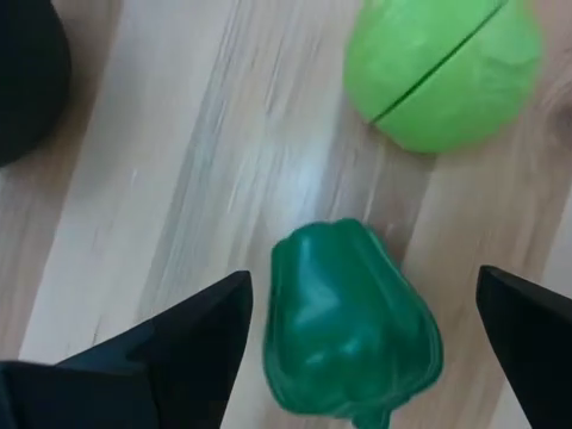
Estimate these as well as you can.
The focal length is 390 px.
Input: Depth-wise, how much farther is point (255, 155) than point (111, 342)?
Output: 7.2 centimetres.
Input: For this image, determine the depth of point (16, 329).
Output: 16.6 centimetres.
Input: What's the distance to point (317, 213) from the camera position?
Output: 13.5 centimetres.
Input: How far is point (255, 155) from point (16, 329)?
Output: 12.1 centimetres.
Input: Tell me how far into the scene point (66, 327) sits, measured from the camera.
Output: 16.0 centimetres.
